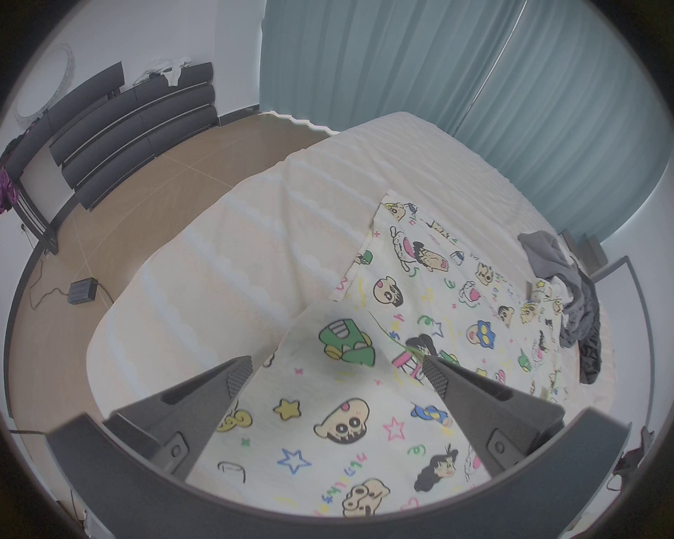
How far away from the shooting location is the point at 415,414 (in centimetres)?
13.8

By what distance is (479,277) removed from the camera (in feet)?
0.87

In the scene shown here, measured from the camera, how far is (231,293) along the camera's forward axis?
0.17 metres

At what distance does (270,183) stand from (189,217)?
0.69 metres

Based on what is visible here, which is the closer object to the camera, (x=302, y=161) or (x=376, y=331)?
(x=376, y=331)

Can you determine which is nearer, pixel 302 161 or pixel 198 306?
pixel 198 306

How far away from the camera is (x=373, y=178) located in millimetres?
325

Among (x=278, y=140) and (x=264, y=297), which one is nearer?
(x=264, y=297)

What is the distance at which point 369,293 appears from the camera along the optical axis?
7.57 inches

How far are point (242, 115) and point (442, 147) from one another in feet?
5.79

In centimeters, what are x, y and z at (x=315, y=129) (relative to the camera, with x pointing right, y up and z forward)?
(-18.0, 120.2, 131.6)

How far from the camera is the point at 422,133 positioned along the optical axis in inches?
24.12

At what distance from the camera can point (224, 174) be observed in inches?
33.01

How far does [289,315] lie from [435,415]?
0.604ft

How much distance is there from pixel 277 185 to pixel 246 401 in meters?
0.28

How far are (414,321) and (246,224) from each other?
9.28 inches

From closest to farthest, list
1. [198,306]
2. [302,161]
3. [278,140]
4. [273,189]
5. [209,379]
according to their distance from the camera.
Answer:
1. [209,379]
2. [198,306]
3. [273,189]
4. [302,161]
5. [278,140]

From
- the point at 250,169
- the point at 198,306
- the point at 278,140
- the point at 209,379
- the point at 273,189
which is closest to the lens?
the point at 209,379

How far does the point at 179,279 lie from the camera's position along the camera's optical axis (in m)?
0.16

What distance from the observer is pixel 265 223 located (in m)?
0.22

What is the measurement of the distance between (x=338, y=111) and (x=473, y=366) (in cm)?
169.6

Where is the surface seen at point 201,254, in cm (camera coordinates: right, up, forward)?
(-15.7, 1.7, 18.2)

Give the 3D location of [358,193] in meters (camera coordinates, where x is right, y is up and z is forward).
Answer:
(0.037, 0.127, 0.291)
